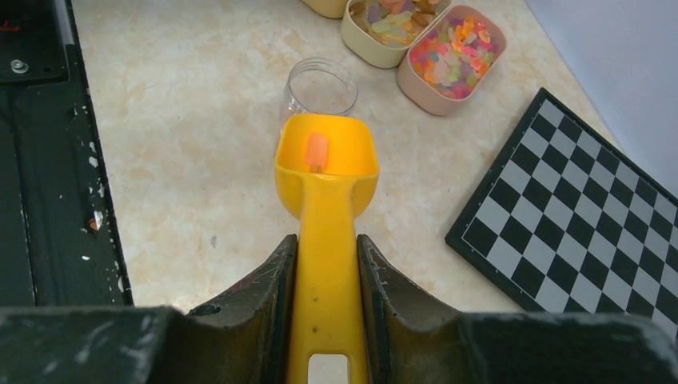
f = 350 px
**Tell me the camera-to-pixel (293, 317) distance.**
Looks like 10.8 cm.

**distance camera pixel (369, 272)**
The depth is 10.4 cm.

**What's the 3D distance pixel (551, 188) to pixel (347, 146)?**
approx 35.4 cm

